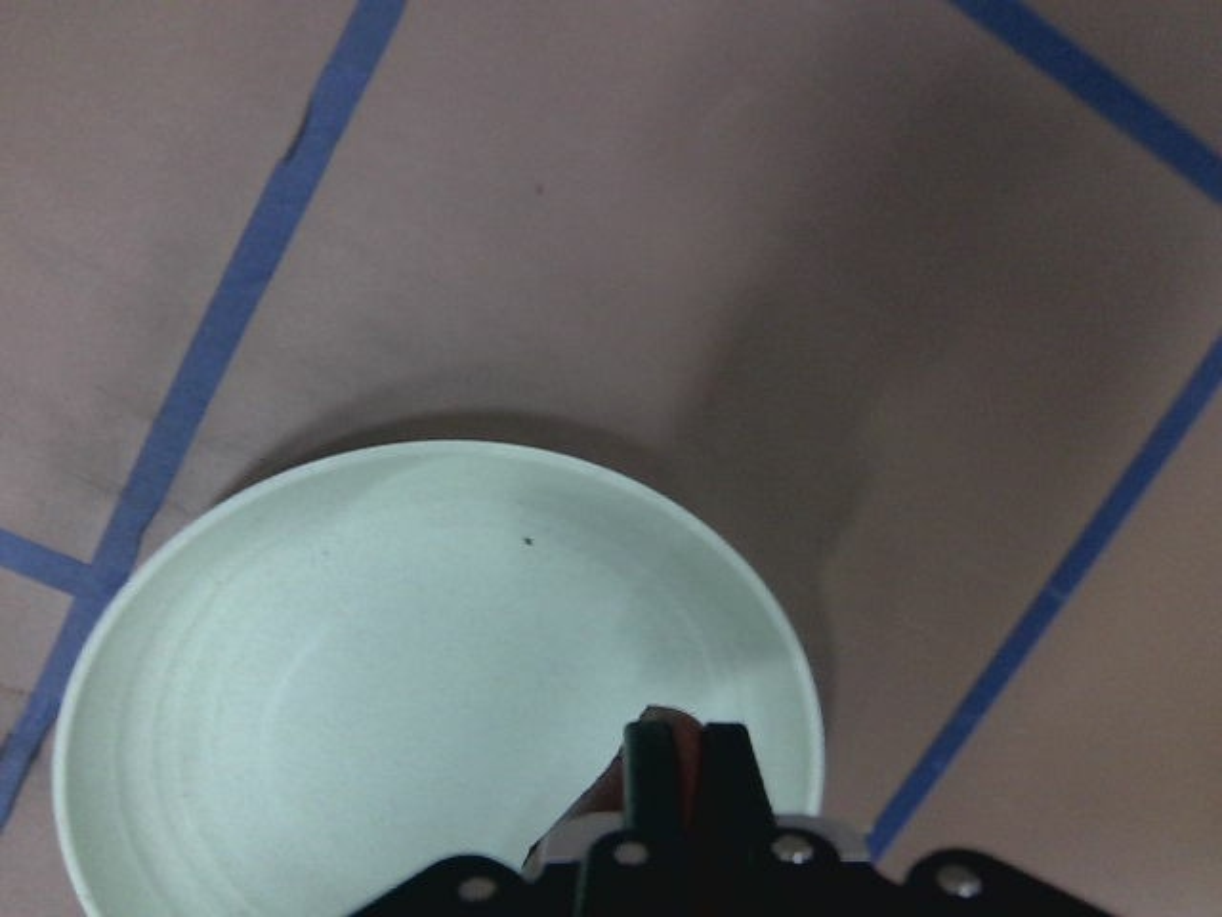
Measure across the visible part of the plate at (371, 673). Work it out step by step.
Real size ≈ 18.3 cm
Edges: (55, 748), (766, 591)
Size in the image = √((766 - 55)² + (748 - 591)²) = 728 px
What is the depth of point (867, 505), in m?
0.254
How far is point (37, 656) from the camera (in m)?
0.239
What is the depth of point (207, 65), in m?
0.208
